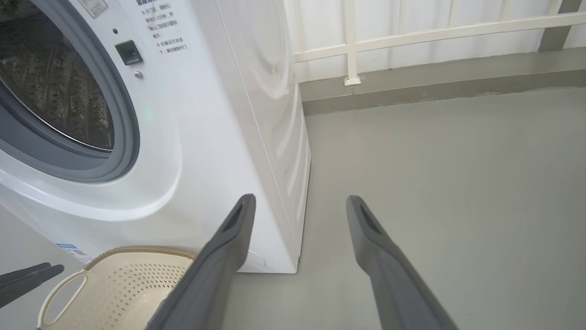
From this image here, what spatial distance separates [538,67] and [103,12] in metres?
1.275

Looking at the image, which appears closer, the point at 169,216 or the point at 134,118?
the point at 134,118

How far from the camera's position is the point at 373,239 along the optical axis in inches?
3.12

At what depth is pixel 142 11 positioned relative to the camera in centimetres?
19.1

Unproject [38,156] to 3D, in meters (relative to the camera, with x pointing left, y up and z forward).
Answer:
(0.416, 0.014, 0.359)

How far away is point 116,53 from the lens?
23.3 centimetres

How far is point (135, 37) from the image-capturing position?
0.220 m

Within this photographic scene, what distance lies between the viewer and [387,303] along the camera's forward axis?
0.213ft

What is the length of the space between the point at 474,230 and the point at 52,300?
801mm

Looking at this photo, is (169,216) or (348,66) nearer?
(169,216)

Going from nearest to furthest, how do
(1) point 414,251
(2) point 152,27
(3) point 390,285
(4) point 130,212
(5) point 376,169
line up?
1. (3) point 390,285
2. (2) point 152,27
3. (4) point 130,212
4. (1) point 414,251
5. (5) point 376,169

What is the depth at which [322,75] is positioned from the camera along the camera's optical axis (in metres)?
1.067

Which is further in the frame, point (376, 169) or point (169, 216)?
point (376, 169)

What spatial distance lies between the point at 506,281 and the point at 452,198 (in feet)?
0.650

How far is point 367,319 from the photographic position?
388 mm

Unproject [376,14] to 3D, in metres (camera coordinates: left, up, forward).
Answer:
(-0.326, 0.589, 0.887)

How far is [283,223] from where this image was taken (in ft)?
1.283

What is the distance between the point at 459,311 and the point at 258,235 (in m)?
0.350

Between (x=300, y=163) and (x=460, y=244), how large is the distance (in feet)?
1.228

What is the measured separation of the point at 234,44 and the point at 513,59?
1.208 m

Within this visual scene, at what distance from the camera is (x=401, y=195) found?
1.905ft

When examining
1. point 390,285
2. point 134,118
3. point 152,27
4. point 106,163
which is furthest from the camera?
point 106,163

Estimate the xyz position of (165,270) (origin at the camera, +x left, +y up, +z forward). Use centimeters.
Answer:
(26.3, -21.8, 47.1)
